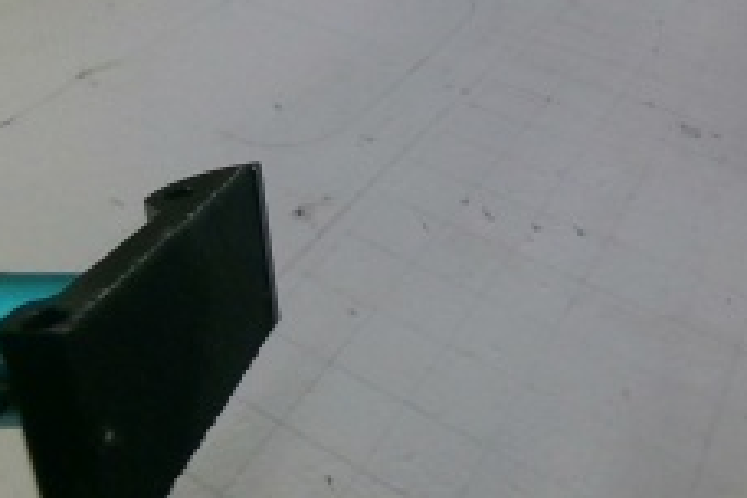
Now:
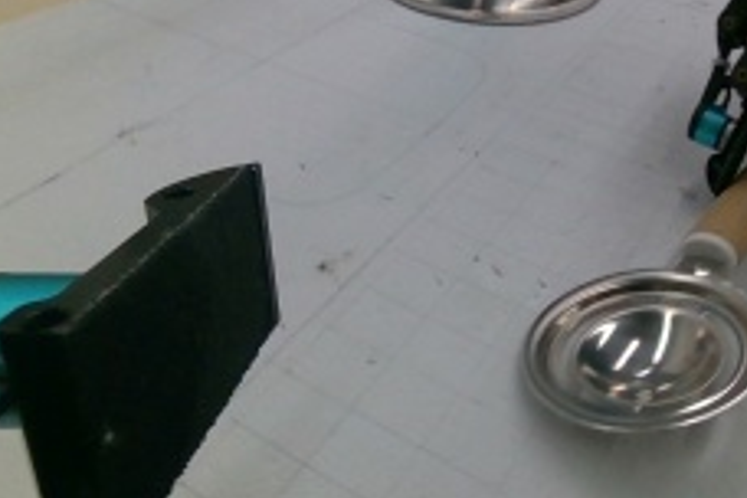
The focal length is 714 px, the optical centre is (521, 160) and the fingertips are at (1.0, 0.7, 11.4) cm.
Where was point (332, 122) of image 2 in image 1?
[310, 60]
